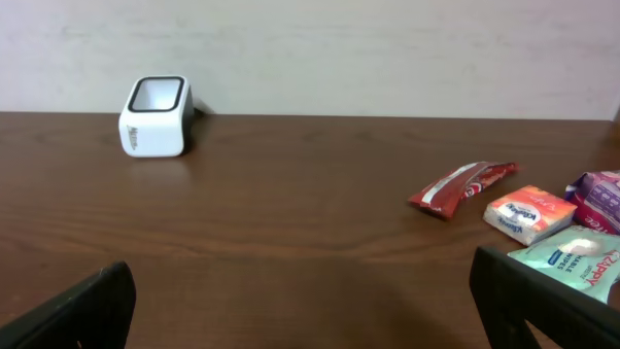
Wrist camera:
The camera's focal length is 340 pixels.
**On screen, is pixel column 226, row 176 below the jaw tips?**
No.

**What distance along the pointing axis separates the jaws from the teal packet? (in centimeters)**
14.7 cm in the pointing direction.

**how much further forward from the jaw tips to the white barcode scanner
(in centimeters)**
Roughly 36.6 cm.

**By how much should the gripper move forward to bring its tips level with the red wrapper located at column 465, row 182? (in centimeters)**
26.9 cm or so.

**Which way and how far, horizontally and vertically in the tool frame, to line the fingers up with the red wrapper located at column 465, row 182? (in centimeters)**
Move 19.5 cm right and 10.9 cm down.

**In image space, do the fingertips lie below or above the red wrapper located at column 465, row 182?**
In the image, the fingertips are below the red wrapper located at column 465, row 182.

